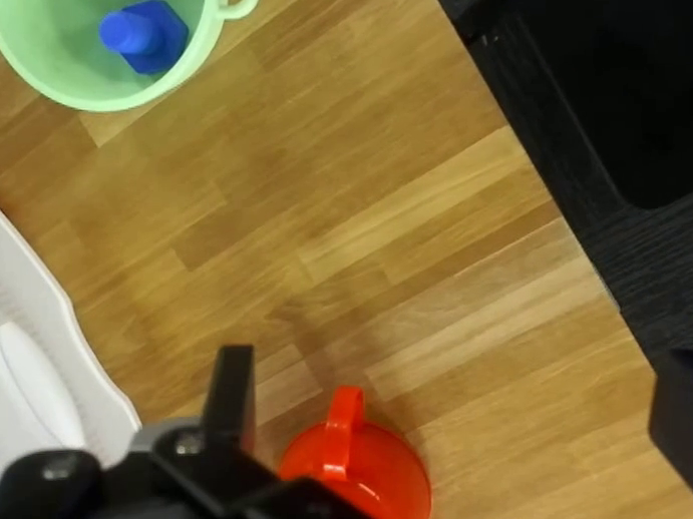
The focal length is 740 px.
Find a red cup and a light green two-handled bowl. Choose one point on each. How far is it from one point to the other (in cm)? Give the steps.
Red cup: pixel (371, 467), depth ~ 46.6 cm
Light green two-handled bowl: pixel (60, 9), depth ~ 49.7 cm
Gap in the image plane ~ 36.7 cm
Depth gap = 49.7 - 46.6 = 3.1 cm
Straight-line distance = sqrt(gap in the image plane**2 + depth gap**2) = sqrt(36.7**2 + 3.1**2) = 36.8 cm
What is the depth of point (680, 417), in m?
0.149
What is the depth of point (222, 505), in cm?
9.8
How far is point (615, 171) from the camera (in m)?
0.449
